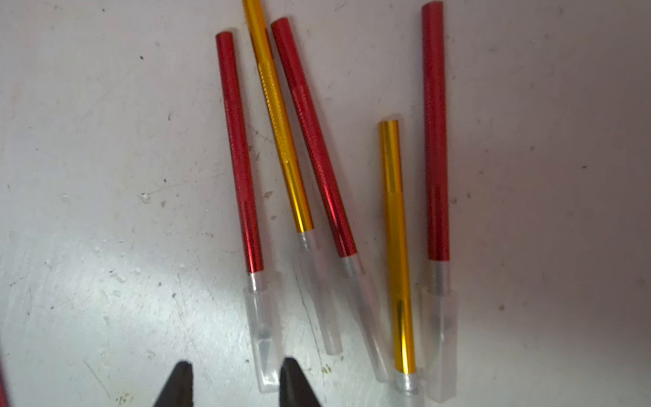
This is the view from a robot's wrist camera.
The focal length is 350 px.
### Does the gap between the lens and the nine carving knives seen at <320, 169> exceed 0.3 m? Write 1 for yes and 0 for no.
0

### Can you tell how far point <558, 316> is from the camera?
around 0.174 m

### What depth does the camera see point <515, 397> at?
around 0.175 m

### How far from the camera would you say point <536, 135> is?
around 0.166 m

